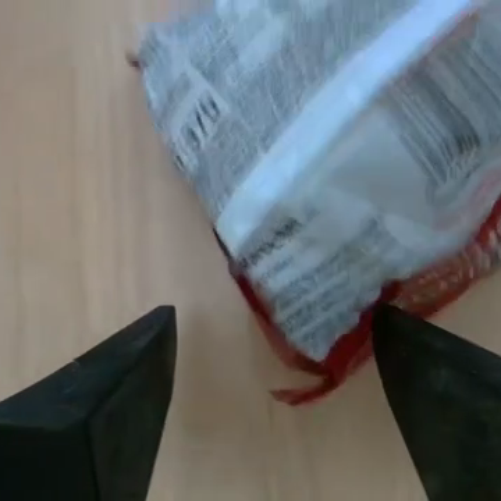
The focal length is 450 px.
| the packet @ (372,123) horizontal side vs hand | right |
